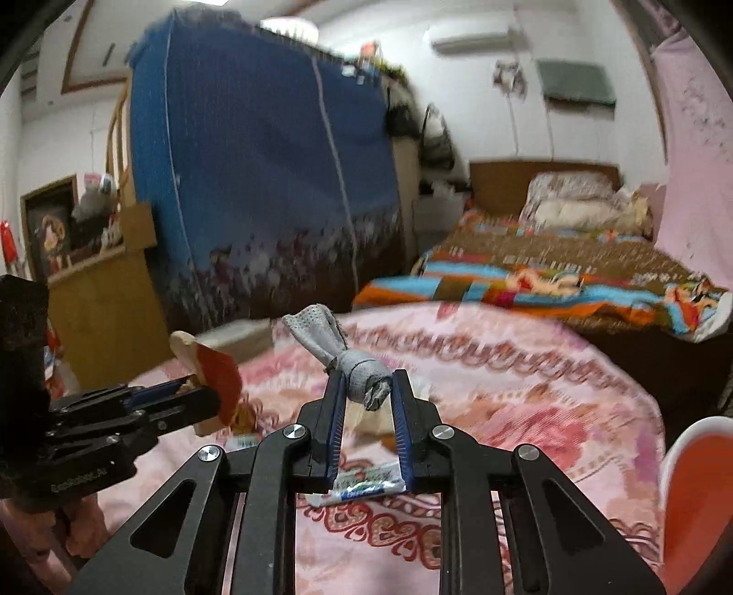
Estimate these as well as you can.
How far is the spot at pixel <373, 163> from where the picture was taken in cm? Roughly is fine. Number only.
152

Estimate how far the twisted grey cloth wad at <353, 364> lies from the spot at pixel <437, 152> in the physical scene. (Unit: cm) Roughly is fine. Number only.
258

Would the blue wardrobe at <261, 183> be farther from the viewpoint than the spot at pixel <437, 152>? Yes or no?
no

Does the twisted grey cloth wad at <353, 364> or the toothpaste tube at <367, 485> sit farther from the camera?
toothpaste tube

